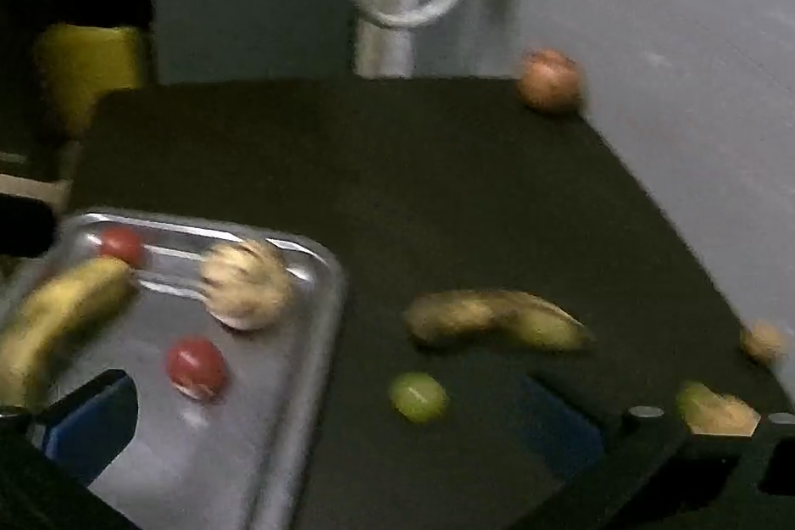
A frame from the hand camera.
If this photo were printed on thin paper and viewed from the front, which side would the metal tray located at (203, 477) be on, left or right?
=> Left.
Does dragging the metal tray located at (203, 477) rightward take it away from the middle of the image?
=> No.
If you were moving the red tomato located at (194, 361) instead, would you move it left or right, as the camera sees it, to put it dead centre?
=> Right.
